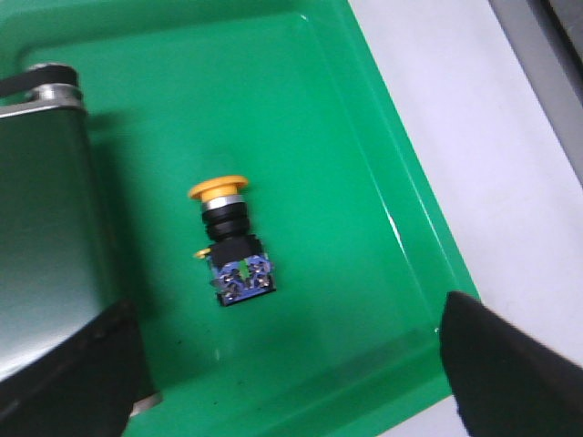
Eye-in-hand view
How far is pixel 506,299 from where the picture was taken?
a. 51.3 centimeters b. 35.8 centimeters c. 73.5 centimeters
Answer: b
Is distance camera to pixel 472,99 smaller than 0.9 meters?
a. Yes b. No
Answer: a
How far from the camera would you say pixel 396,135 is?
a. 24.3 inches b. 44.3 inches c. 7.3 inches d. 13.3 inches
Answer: d
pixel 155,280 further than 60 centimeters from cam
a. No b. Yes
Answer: a
